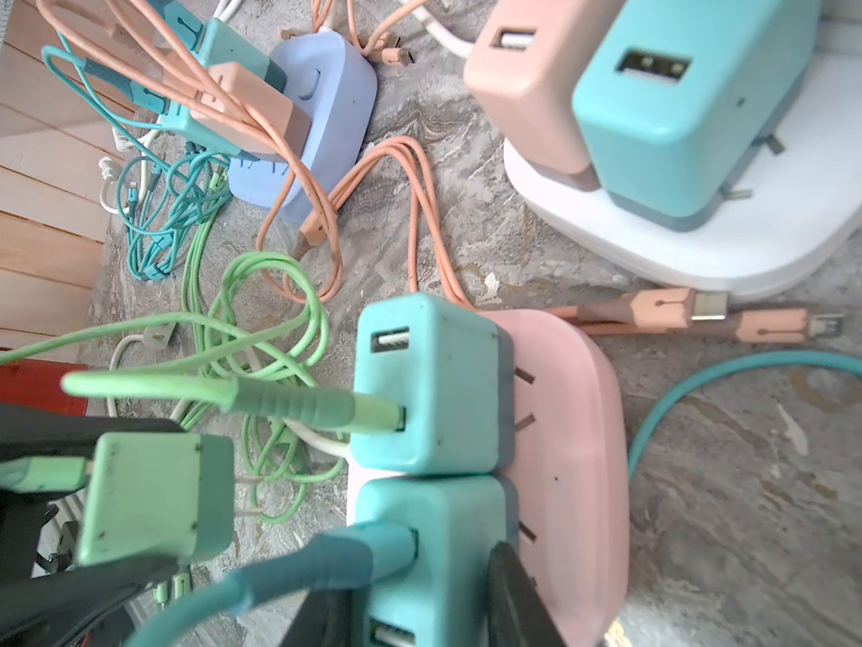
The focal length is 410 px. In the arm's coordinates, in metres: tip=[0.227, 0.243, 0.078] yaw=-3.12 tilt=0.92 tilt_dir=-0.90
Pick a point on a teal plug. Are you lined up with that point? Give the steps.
Teal plug: at (435, 355)
Where the gripper would land, going straight down: (405, 571)
Offset right in the picture ≈ 0.013 m
Offset up in the picture ≈ 0.045 m
Picture right, in the arm's axes = (cos(yaw), sin(yaw)) = (cos(-3.12), sin(-3.12)) = (-1.000, -0.022)
Picture up, in the arm's axes = (-sin(yaw), cos(yaw)) = (0.022, -1.000)
Move = offset right * picture right + offset up * picture up = 0.013 * (-1.000, -0.022) + 0.045 * (0.022, -1.000) = (-0.012, -0.045) m
Target = tip + move = (0.227, 0.243) + (-0.012, -0.045) = (0.215, 0.198) m
Length of the move = sqrt((-0.012)^2 + (-0.045)^2) = 0.047 m
Lined up (within 0.02 m)? 0.047 >= 0.02, so no
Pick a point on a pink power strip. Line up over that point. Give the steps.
Pink power strip: at (569, 471)
Where the gripper would land, going straight down: (405, 571)
Offset right in the picture ≈ 0.028 m
Offset up in the picture ≈ 0.019 m
Picture right, in the arm's axes = (cos(yaw), sin(yaw)) = (cos(-3.12), sin(-3.12)) = (-1.000, -0.022)
Picture up, in the arm's axes = (-sin(yaw), cos(yaw)) = (0.022, -1.000)
Move = offset right * picture right + offset up * picture up = 0.028 * (-1.000, -0.022) + 0.019 * (0.022, -1.000) = (-0.028, -0.020) m
Target = tip + move = (0.227, 0.243) + (-0.028, -0.020) = (0.199, 0.223) m
Length of the move = sqrt((-0.028)^2 + (-0.020)^2) = 0.034 m
Already lined up (within 0.02 m)? 0.034 >= 0.02, so no
